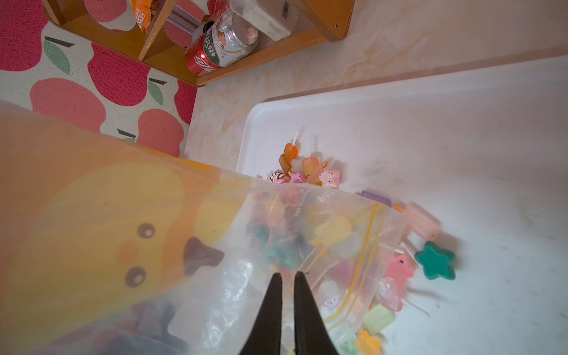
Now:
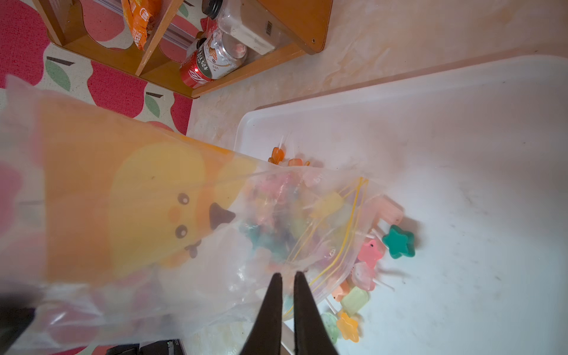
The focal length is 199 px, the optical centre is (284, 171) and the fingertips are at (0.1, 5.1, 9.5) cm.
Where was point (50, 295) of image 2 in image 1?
out of view
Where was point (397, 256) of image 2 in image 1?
[433, 278]
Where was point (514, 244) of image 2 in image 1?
out of view
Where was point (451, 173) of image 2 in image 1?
[504, 187]
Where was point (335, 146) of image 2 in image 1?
[357, 146]
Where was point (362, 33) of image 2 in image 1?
[394, 18]
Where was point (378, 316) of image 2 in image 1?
[405, 340]
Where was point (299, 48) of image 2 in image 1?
[320, 35]
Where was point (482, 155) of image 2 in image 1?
[548, 167]
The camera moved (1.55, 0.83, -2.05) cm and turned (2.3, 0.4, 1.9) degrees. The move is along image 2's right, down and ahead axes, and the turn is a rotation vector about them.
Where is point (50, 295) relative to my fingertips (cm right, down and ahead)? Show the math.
Match in image 1: out of view, so can't triangulate
Depth ≈ 6.0 cm
Right of the camera ≈ -7.0 cm
Down from the camera ≈ 3.5 cm
From the fingertips = (right, down, depth) - fingertips = (-7.0, 3.5, 6.0) - (0.1, 5.1, 9.5) = (-7.1, -1.6, -3.5) cm
Is that point where the fingertips would close? no
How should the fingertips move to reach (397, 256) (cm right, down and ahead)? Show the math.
Match in image 1: (433, 278)
Lens distortion: small
Without the rotation = (433, 278) rotated by (-2.3, -0.4, -1.9) degrees = (438, 283)
Parallax in x = 438 - 397 = 41 px
Pixels from centre = 438 - 284 = 154 px
Depth = (focal length × move right - pixels from centre × move ahead) / parallax = (199 × 1.55 - 154 × (-2.05)) / 41 = (308.45 - (-315.7)) / 41 = 624.15 / 41 = 15.2 cm
Right of the camera ≈ 8.6 cm
Down from the camera ≈ 6.1 cm
From the fingertips = (right, down, depth) - fingertips = (8.6, 6.1, 15.2) - (0.1, 5.1, 9.5) = (8.5, 1.0, 5.7) cm
Is that point where the fingertips would close? no
